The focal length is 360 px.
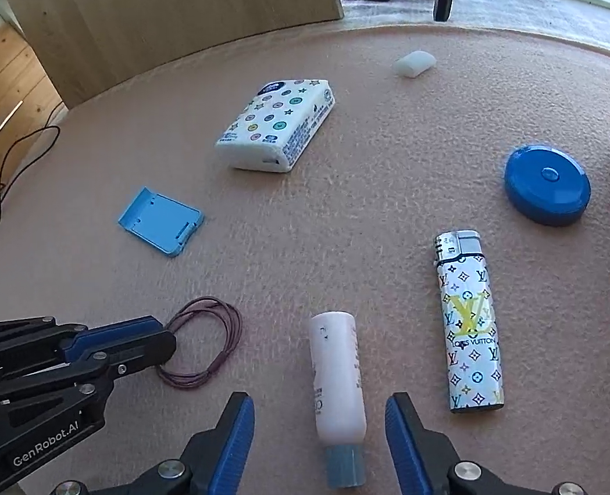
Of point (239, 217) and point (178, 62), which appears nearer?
point (239, 217)

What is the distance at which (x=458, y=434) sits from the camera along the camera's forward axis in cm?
12.0

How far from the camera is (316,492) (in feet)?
0.41

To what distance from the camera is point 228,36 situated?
0.41 meters

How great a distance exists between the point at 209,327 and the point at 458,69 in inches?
10.25

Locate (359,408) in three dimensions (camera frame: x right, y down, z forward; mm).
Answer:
(21, 62, 128)

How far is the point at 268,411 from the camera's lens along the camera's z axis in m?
0.15

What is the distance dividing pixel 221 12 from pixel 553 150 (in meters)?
0.41

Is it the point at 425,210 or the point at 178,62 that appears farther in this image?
the point at 178,62

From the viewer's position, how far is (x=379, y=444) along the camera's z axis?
129mm

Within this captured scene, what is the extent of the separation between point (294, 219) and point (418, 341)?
9.8 centimetres

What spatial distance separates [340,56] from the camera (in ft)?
0.98

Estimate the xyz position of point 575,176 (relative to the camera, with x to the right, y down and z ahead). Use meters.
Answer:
(0.141, -0.045, 0.149)

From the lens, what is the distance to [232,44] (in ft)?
1.33

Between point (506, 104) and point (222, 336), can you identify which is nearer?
point (222, 336)

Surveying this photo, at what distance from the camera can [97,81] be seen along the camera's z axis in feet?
1.67

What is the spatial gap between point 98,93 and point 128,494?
672 millimetres

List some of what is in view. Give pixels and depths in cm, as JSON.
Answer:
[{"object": "pink bottle", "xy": [337, 377], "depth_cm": 13.2}, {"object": "blue round case", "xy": [545, 185], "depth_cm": 15.3}, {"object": "patterned lighter", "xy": [471, 332], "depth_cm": 13.2}, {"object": "blue phone stand", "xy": [159, 223], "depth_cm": 24.1}, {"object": "tissue pack", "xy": [277, 124], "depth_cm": 21.6}]
